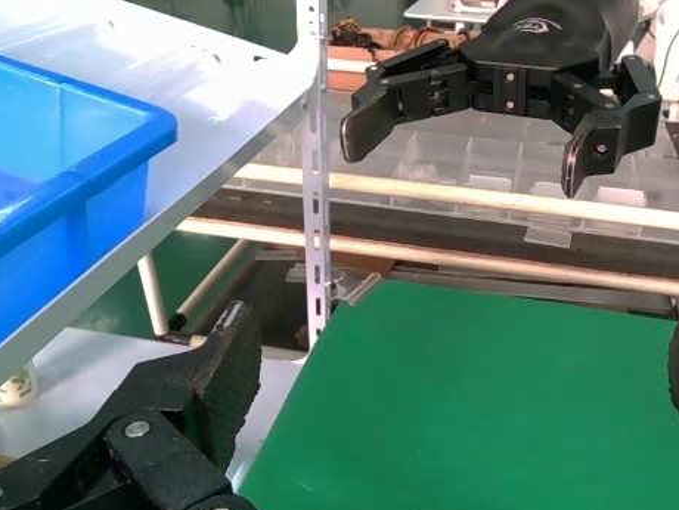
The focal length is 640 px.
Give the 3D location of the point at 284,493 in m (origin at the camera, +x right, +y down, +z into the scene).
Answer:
(-0.045, 0.201, 0.543)

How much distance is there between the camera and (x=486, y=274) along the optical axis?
39.74 inches

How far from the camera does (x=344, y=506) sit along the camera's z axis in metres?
0.527

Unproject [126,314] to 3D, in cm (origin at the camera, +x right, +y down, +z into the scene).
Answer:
(-58.2, 16.8, 188.1)

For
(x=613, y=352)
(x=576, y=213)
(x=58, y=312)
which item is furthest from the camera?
(x=576, y=213)

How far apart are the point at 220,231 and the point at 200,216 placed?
4.0 centimetres

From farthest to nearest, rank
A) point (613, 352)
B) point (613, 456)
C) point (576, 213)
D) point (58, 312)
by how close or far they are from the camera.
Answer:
point (576, 213) → point (613, 352) → point (613, 456) → point (58, 312)

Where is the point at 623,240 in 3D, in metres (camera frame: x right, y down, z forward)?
(0.436, -0.024, 0.937)

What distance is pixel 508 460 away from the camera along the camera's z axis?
560mm

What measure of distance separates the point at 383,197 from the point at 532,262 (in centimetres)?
27.2

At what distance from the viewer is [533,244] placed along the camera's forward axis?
0.958 metres

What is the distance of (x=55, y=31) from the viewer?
2.058ft

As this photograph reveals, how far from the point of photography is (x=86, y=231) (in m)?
0.337

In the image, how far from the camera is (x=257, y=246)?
5.617 feet

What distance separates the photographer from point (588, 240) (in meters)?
0.945

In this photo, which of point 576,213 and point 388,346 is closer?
point 388,346

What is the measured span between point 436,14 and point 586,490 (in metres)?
2.399

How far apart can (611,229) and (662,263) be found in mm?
93

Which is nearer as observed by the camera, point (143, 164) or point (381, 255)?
point (143, 164)

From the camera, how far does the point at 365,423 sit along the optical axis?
60.7 cm

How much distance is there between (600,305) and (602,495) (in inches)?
19.15

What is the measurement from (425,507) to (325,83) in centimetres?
37.8

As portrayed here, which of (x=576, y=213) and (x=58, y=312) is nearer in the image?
(x=58, y=312)
